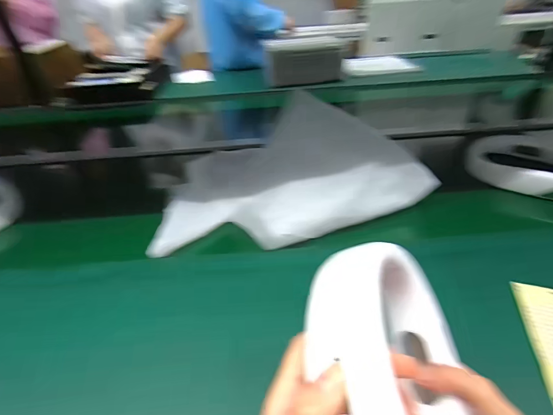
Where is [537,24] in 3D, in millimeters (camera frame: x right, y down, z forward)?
(1104, -771, 1273)

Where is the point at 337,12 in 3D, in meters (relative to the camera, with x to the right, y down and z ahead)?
(0.435, -1.400, 2.158)

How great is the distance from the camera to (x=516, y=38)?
1373 mm

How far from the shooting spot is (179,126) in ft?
6.593

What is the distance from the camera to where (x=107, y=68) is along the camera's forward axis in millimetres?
1309

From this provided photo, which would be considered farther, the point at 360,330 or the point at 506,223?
the point at 506,223

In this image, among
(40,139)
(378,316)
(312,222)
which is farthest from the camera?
(40,139)

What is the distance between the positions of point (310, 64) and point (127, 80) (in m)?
0.743

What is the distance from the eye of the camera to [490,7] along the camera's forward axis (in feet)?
4.398

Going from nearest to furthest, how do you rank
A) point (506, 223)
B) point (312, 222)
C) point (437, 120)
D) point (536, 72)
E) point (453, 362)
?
point (453, 362) < point (312, 222) < point (506, 223) < point (536, 72) < point (437, 120)

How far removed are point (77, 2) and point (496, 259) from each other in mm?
2041

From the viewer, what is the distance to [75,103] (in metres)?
1.281

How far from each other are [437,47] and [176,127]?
1.572m

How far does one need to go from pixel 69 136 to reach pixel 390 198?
1750mm

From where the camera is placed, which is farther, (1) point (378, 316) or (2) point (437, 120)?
(2) point (437, 120)

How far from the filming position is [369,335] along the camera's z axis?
0.165m

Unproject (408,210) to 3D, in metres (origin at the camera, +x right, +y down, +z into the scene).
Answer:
(0.259, 0.006, 0.590)

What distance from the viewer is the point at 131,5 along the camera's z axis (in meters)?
1.433

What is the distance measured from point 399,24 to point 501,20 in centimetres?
44.2

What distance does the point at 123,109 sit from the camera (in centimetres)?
133.5

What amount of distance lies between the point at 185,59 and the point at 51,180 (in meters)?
1.108

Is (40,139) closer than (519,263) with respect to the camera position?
No

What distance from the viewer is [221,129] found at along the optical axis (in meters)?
2.072
